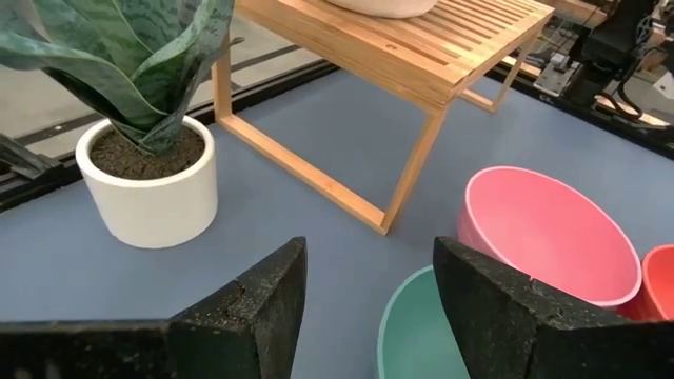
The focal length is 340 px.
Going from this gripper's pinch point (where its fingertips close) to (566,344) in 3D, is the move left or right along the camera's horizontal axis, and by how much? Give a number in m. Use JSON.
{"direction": "right", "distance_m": 0.025}

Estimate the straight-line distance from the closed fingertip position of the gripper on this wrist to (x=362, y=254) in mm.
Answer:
214

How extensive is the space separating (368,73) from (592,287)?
10.48 inches

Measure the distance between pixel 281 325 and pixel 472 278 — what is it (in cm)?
4.5

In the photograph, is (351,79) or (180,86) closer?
(180,86)

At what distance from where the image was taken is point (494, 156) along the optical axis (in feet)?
1.601

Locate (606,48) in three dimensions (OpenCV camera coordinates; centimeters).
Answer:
(43.8, -23.7, 55.6)

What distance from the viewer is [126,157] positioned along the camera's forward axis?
255 millimetres

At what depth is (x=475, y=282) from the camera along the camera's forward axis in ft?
0.261

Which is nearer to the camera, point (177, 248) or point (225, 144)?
point (177, 248)

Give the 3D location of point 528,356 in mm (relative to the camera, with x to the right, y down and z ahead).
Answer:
(34, 30, 62)

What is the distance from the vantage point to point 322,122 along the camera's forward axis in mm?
458

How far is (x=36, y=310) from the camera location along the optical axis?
0.232 m

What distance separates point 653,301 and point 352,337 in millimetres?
233

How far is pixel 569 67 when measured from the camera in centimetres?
74.2

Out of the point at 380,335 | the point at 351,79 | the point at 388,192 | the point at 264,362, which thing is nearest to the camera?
the point at 264,362

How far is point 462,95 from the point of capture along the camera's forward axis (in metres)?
0.599

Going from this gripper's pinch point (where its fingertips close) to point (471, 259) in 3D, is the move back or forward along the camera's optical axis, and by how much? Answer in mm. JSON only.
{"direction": "back", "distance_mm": 24}

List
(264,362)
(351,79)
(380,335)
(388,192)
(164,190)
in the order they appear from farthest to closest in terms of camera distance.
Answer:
(351,79) > (388,192) > (164,190) > (380,335) > (264,362)

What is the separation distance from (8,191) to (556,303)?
0.379 metres

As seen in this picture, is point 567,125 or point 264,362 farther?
point 567,125

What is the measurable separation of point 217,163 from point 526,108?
1.810 feet

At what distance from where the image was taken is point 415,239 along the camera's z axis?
1.137 feet

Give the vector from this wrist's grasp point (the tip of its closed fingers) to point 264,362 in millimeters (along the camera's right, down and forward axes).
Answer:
(-24, 13, -45)

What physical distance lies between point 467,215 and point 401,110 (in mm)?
278

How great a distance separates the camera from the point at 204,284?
0.268m

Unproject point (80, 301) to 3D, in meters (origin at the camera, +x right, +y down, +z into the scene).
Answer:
(-0.185, 0.078, 0.241)
